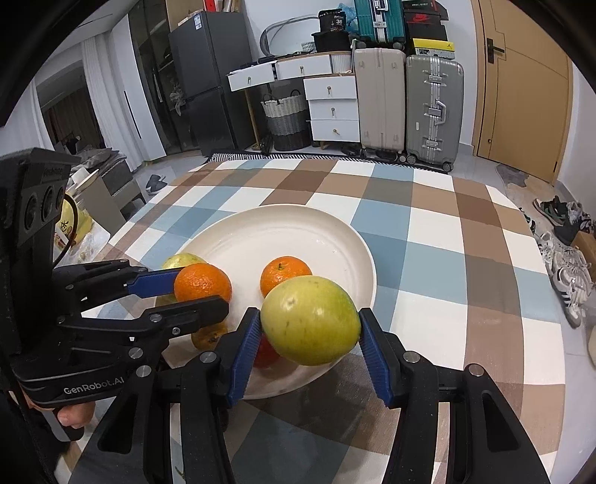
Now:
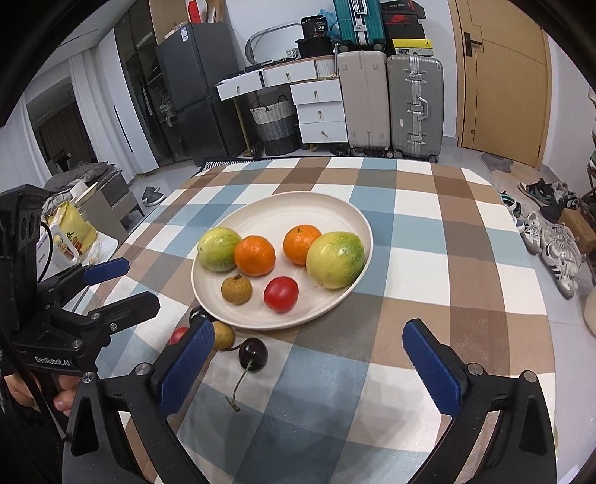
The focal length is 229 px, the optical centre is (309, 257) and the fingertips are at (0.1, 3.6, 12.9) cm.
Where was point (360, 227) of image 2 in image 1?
[360, 259]
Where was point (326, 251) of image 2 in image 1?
[292, 308]
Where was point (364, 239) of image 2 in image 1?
[364, 277]
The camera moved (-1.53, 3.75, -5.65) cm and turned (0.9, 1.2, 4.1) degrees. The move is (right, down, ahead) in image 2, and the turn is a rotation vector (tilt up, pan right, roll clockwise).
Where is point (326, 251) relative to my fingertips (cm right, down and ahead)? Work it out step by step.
In image 1: (292, 308)
Lens distortion: small
Corrected for the turn = (292, 308) rotated by (-0.9, -1.2, -4.1) degrees = (291, 313)
Parallax in y = 313 - 251 = 62 px
Pixels from centre = 313 - 257 = 56 px
Depth = (focal length * move down - pixels from centre * move ahead) / parallax = (229 * 3.75 - 56 * (-5.65)) / 62 = (858.75 - (-316.4)) / 62 = 1175.15 / 62 = 19.0 cm
Right of the camera = (x - centre x) * depth / focal length = (326 - 309) * 19.0 / 229 = 1.4 cm
Down from the camera = (y - centre y) * depth / focal length = (251 - 257) * 19.0 / 229 = -0.5 cm
From the fingertips = (right, down, depth) - fingertips = (1.4, -0.5, 19.0) - (0.1, 3.6, 12.9) = (1.3, -4.1, 6.1) cm
Would closing now pinch that exact spot? no
